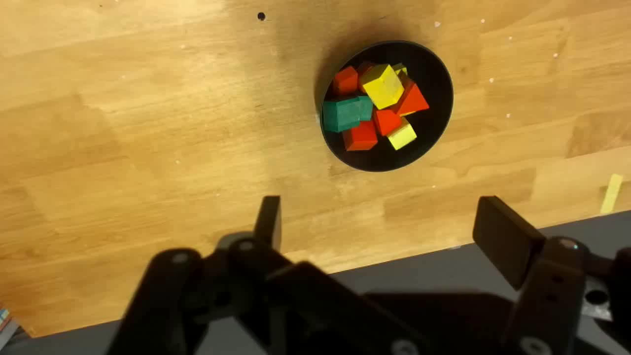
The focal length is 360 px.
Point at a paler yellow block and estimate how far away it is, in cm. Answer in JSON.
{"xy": [402, 135], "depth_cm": 48.9}
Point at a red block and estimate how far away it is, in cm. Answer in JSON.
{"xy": [361, 136], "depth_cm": 49.2}
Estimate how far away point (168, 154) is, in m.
0.509
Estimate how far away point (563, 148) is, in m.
0.600
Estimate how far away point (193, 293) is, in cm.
9.6
